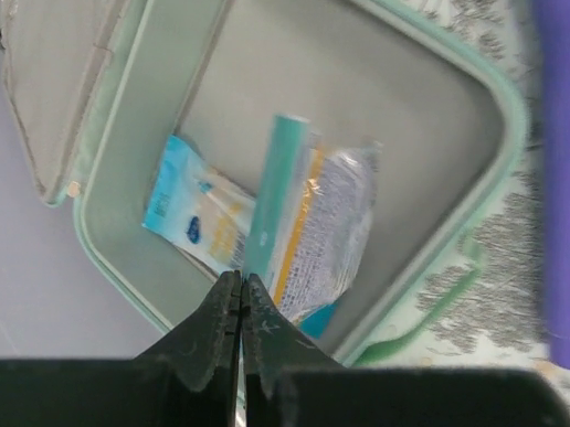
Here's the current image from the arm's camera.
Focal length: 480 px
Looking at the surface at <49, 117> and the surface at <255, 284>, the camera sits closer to the surface at <255, 284>.
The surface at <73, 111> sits 31.2cm from the camera.
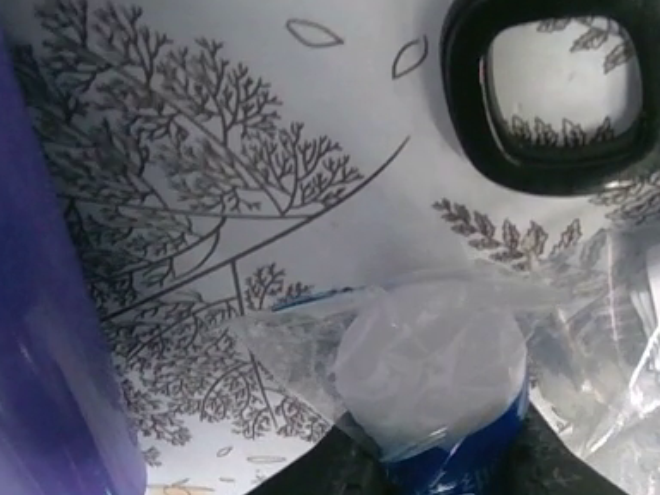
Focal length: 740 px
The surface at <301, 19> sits 9.5cm from the camera.
